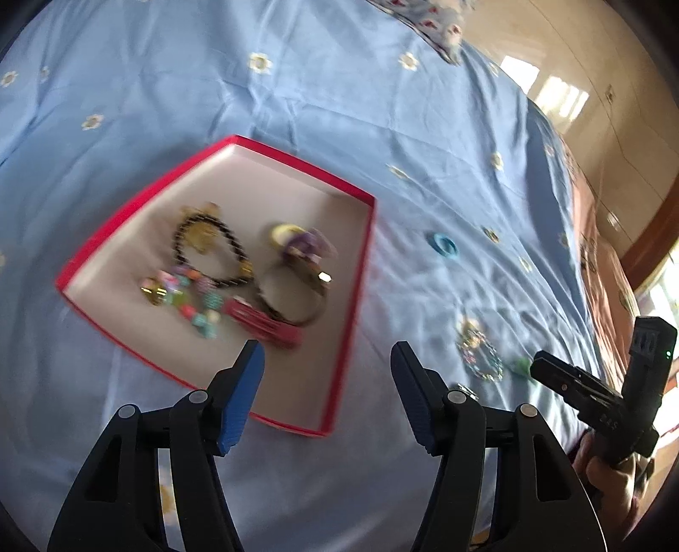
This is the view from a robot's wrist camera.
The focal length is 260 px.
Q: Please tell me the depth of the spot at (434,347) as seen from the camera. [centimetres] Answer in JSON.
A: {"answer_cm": 23.3}
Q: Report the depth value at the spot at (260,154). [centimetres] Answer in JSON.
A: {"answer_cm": 31.3}
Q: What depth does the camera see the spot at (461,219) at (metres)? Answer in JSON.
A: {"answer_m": 0.407}
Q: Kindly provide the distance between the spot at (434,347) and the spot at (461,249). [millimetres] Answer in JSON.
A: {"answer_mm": 189}
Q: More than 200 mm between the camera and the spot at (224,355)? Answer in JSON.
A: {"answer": false}
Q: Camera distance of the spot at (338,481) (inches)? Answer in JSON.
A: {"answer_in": 5.3}
